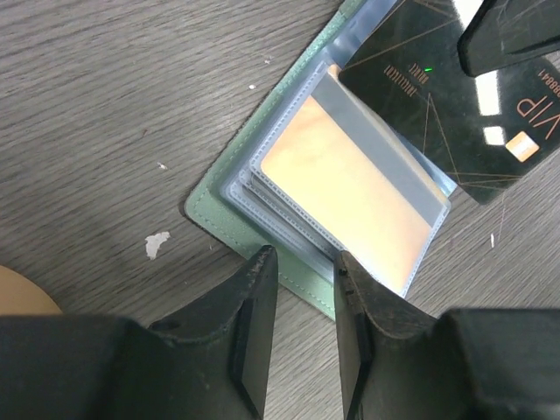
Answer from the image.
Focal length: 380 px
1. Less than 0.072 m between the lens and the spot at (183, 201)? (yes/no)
No.
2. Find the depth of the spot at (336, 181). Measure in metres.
0.154
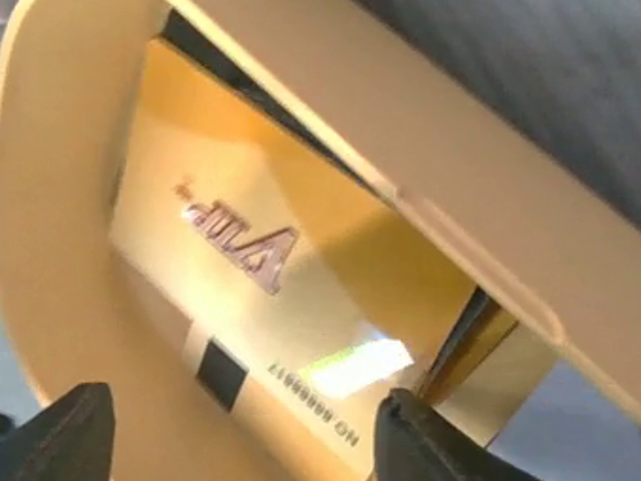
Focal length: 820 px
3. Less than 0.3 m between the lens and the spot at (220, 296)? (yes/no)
Yes.
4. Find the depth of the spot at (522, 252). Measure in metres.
0.101
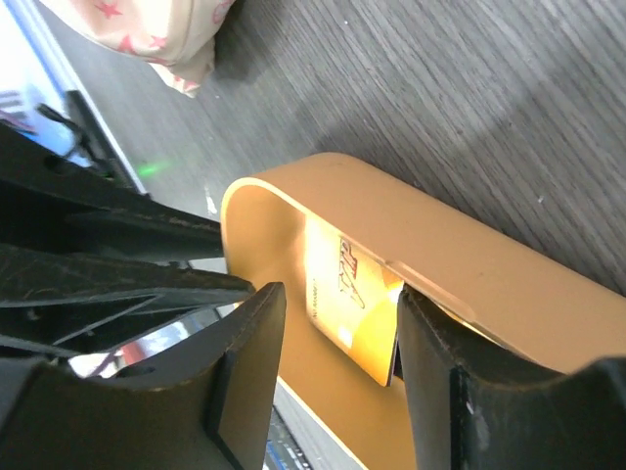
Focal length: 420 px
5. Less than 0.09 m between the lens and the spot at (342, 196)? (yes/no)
No.
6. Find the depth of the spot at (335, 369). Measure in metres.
0.189
